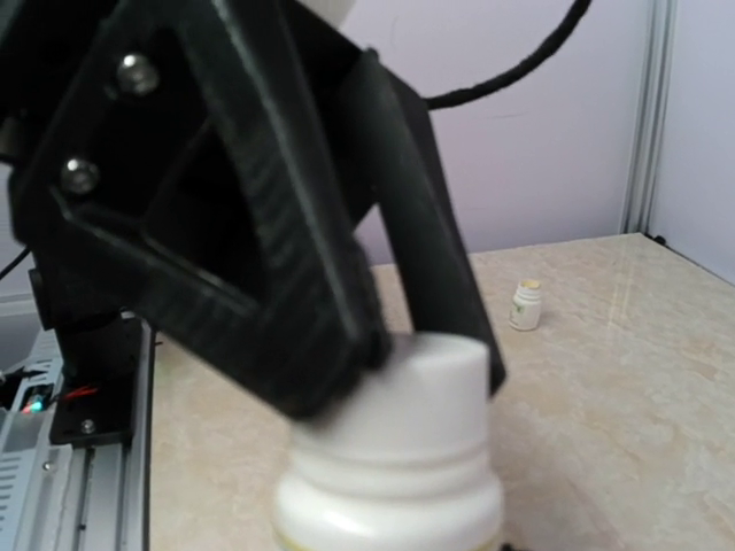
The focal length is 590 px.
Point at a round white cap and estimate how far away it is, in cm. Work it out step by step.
Position in the image: (417, 410)
Edges: (391, 356), (391, 463)
Apparent size = 463 − 356 = 107 px
Actual size ≈ 1.3 cm
Depth = focal length × actual size / apparent size = 590 × 1.3 / 107 = 7.2 cm
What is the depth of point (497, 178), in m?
0.814
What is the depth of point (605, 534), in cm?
35.5
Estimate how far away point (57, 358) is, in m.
0.554
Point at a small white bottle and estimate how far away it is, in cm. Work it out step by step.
Position in the image: (526, 301)
Edges: (522, 329), (531, 279)
Apparent size = √((531 − 522)² + (329 − 279)²) = 51 px
Actual size ≈ 5.3 cm
Depth = focal length × actual size / apparent size = 590 × 5.3 / 51 = 61.3 cm
